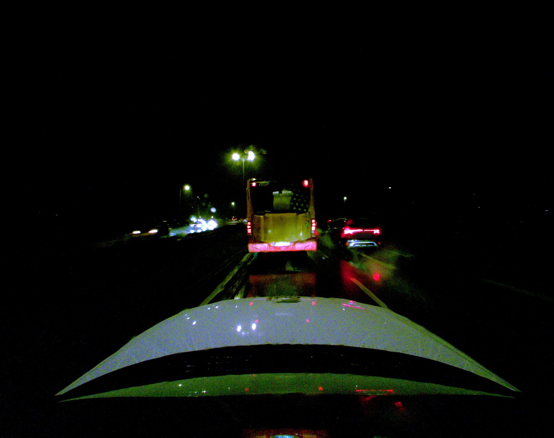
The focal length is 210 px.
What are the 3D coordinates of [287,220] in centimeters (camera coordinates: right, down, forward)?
(24, 10, 728)

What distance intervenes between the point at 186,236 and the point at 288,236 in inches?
192

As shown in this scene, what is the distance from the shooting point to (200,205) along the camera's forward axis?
5511 centimetres

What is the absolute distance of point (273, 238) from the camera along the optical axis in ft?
23.7

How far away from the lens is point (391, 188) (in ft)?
99.7

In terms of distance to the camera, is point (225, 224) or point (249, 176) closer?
point (249, 176)

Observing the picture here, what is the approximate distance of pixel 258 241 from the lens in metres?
7.25

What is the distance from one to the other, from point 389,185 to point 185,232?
1171 inches

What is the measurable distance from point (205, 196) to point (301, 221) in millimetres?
60679

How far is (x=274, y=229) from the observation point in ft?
23.7

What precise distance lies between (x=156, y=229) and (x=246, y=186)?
1566 cm

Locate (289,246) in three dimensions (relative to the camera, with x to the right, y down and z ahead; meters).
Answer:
(0.29, 0.99, 7.26)

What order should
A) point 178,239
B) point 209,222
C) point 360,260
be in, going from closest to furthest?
point 360,260, point 178,239, point 209,222

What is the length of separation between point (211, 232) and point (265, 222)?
6.13 m

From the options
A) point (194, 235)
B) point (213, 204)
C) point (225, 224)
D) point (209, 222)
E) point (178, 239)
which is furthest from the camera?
point (213, 204)

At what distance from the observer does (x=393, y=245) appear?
4.88 m

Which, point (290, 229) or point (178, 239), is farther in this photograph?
point (178, 239)

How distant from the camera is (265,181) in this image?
7.29 metres

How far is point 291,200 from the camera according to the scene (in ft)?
23.8

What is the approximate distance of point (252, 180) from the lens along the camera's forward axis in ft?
23.9

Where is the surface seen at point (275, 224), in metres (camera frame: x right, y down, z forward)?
(-0.20, 0.22, 7.26)

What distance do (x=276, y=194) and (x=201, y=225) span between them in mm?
33903

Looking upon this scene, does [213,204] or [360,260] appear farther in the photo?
[213,204]
